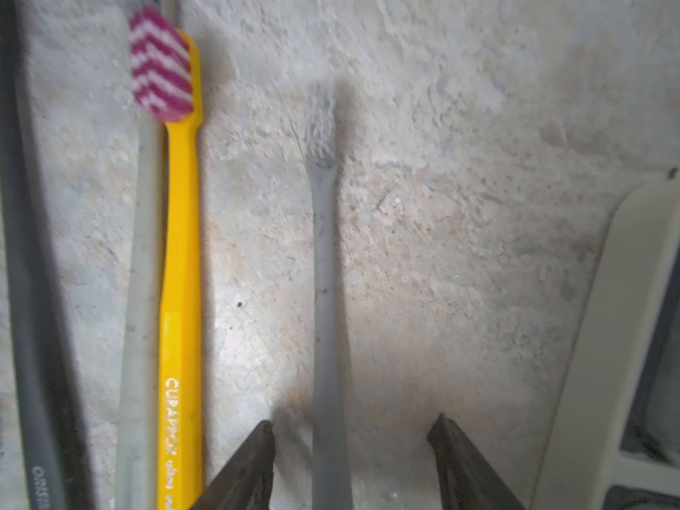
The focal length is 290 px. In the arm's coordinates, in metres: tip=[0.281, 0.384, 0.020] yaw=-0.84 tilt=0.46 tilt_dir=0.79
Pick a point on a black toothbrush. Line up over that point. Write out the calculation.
Black toothbrush: pixel (51, 441)
Going straight down, the gripper lands at: (356, 427)
Gap right in the image ≈ -0.101 m
Gap up in the image ≈ -0.003 m
Image right, in the arm's axes = (cos(yaw), sin(yaw)) = (cos(-0.84), sin(-0.84)) = (0.667, -0.745)
Image up, in the arm's axes = (-sin(yaw), cos(yaw)) = (0.745, 0.667)
Move = gap right × image right + gap up × image up = -0.101 × (0.667, -0.745) + (-0.003) × (0.745, 0.667) = (-0.070, 0.073) m
Goal = tip + move = (0.281, 0.384) + (-0.070, 0.073) = (0.211, 0.457) m
Length of the move = √((-0.070)² + 0.073²) = 0.101 m
Lined up before moving (within 0.02 m)? 0.101 ≥ 0.02, so no
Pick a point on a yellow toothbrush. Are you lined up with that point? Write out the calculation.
Yellow toothbrush: pixel (178, 436)
Going straight down, the gripper lands at: (356, 427)
Gap right in the image ≈ -0.055 m
Gap up in the image ≈ 0.001 m
Image right, in the arm's axes = (cos(yaw), sin(yaw)) = (cos(-0.84), sin(-0.84)) = (0.667, -0.745)
Image up, in the arm's axes = (-sin(yaw), cos(yaw)) = (0.745, 0.667)
Move = gap right × image right + gap up × image up = -0.055 × (0.667, -0.745) + 0.001 × (0.745, 0.667) = (-0.036, 0.042) m
Goal = tip + move = (0.281, 0.384) + (-0.036, 0.042) = (0.245, 0.426) m
Length of the move = √((-0.036)² + 0.042²) = 0.055 m
Lined up (within 0.02 m)? 0.055 ≥ 0.02, so no
